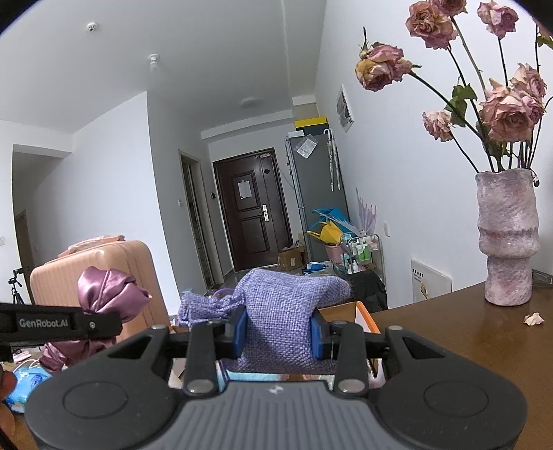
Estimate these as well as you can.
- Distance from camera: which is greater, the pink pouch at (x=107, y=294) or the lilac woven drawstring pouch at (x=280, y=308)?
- the pink pouch
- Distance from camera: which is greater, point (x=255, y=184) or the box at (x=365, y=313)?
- point (x=255, y=184)
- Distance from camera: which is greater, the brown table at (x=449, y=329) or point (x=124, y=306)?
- the brown table at (x=449, y=329)
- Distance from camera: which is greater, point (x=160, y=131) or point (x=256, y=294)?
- point (x=160, y=131)
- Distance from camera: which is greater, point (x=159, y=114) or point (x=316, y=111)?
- point (x=316, y=111)
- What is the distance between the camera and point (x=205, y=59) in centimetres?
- 204.7 centimeters
